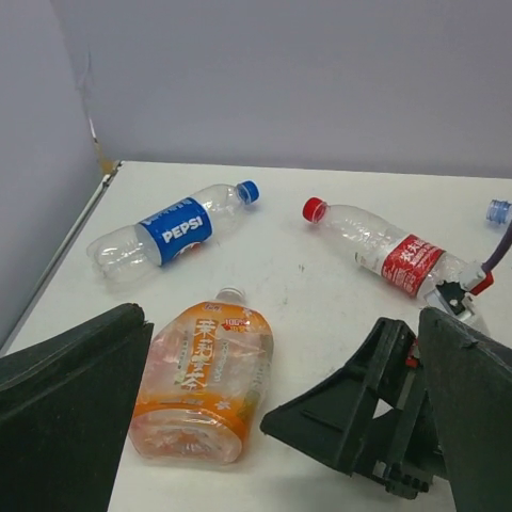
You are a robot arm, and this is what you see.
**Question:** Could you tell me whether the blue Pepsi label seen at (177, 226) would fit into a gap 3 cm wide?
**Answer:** no

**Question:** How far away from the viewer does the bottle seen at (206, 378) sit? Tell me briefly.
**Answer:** 41.0 cm from the camera.

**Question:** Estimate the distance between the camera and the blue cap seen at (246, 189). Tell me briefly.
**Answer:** That's 63.4 cm.

